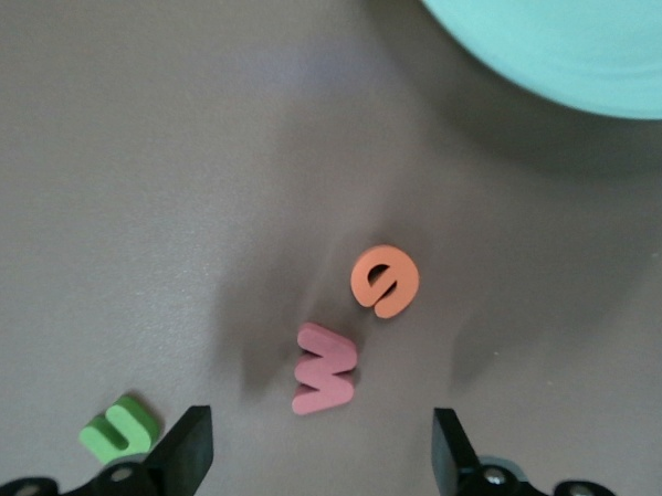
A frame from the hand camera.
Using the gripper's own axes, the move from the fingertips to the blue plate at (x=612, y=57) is 4.0 in right, 5.2 in up and 0.1 in back.
